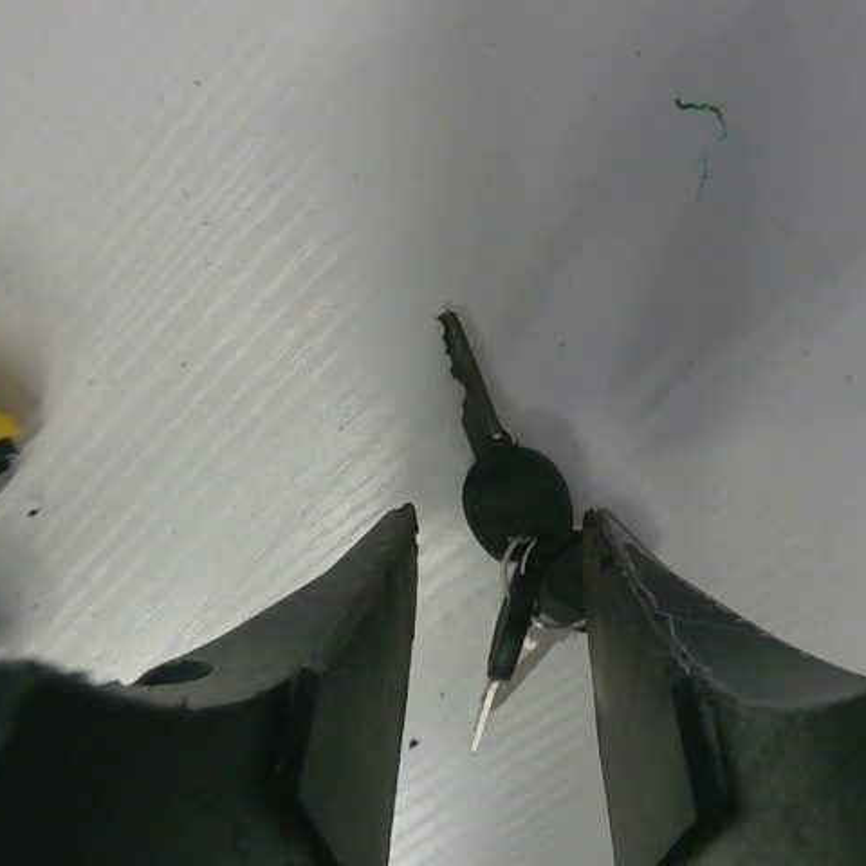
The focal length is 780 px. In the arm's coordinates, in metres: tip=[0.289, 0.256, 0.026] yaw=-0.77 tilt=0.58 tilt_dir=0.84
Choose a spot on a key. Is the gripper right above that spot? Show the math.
Key: at (518, 506)
Spot straight below the gripper: (500, 497)
Gap right in the picture: about 0.004 m
Gap up in the picture: about -0.002 m
Picture right, in the arm's axes = (cos(yaw), sin(yaw)) = (cos(-0.77), sin(-0.77)) = (0.718, -0.696)
Picture up, in the arm's axes = (-sin(yaw), cos(yaw)) = (0.696, 0.718)
Move = gap right * picture right + gap up * picture up = 0.004 * (0.718, -0.696) + (-0.002) * (0.696, 0.718) = (0.001, -0.004) m
New position = tip + move = (0.289, 0.256) + (0.001, -0.004) = (0.290, 0.252) m
Length of the move = sqrt(0.001^2 + (-0.004)^2) = 0.004 m
Lined up (within 0.02 m)? 0.004 < 0.02, so yes
